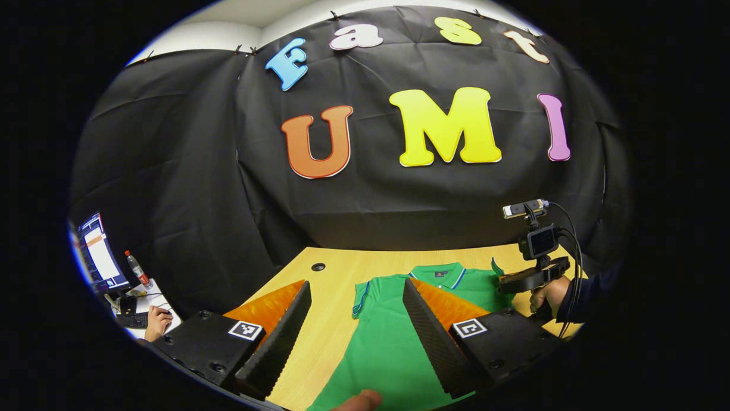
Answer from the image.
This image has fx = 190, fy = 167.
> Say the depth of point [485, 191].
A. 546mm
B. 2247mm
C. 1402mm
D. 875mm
A
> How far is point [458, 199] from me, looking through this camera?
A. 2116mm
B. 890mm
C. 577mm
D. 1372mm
C
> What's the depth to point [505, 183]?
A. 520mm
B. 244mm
A
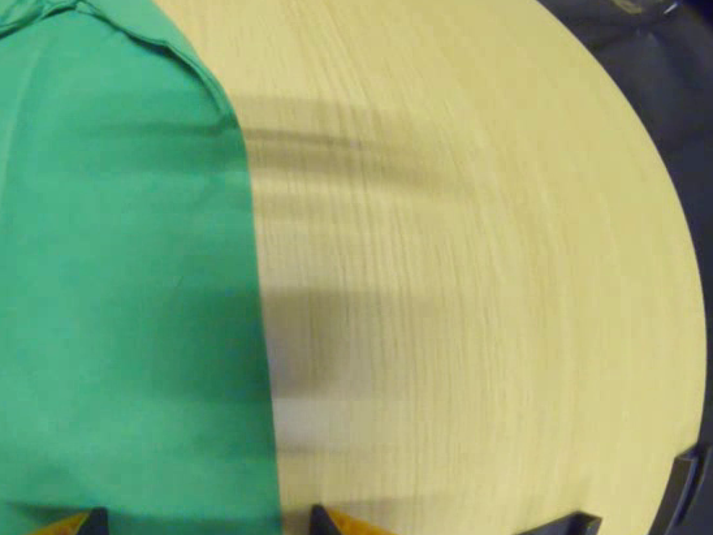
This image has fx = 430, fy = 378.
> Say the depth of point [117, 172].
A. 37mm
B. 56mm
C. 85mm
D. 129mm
D
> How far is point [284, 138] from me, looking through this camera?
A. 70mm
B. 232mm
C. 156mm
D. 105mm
C
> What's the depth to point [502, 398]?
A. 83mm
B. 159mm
B
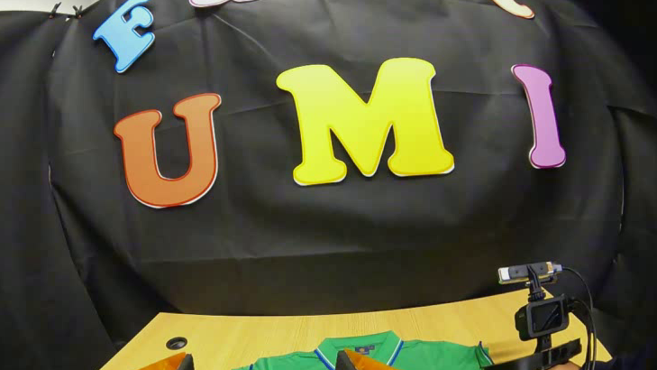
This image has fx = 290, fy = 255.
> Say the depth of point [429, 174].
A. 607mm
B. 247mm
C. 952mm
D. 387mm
A
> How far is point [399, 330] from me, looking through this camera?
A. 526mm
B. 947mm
A
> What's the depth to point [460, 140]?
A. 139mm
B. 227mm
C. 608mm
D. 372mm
C
